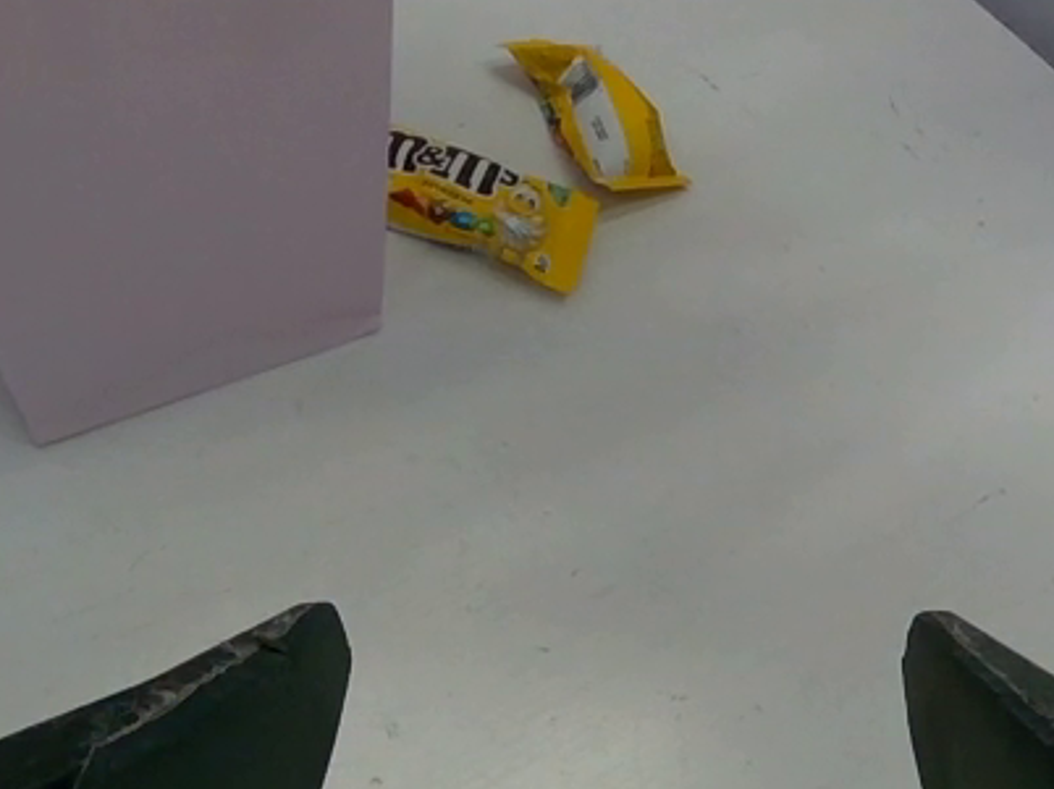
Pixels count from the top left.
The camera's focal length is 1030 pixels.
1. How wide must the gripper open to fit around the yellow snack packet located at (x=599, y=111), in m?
0.051 metres
